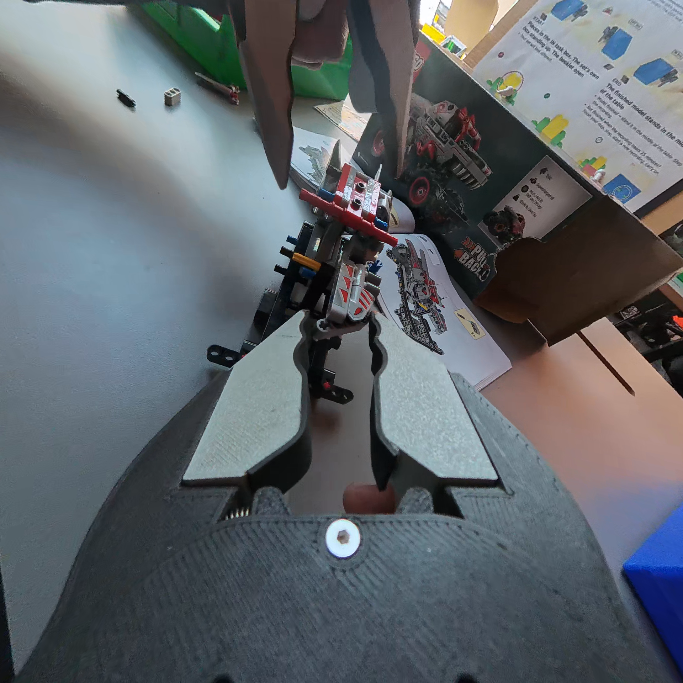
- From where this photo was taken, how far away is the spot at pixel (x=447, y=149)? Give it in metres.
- 0.308 m
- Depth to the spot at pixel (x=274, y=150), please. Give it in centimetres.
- 16.2 cm
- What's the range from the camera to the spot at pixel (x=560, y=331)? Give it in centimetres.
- 35.2 cm
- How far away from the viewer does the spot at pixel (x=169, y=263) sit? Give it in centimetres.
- 18.8 cm
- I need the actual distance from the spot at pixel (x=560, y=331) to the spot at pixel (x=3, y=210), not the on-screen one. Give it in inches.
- 19.7 in
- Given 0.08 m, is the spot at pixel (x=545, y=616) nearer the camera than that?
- yes
